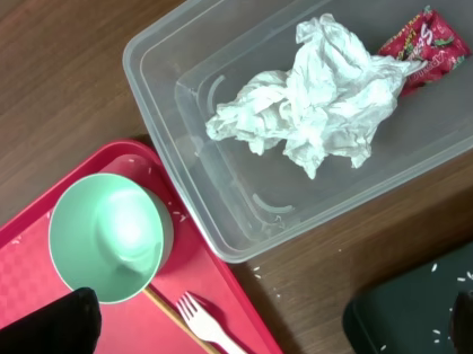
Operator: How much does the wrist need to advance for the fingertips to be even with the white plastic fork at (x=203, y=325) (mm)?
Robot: 190 mm
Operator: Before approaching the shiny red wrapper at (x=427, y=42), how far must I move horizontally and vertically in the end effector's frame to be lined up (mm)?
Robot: 127 mm to the right, 44 mm up
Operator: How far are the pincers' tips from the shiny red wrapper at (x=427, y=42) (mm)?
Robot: 287 mm
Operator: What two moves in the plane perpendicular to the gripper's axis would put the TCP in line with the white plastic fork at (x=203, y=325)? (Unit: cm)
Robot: 7.0 cm to the left, 21.2 cm down
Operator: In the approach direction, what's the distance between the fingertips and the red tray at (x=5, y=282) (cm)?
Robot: 24.6 cm
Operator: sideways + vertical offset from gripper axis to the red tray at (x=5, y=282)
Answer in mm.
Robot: 304 mm to the left, 211 mm down
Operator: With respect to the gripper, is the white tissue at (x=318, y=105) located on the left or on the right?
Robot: Right
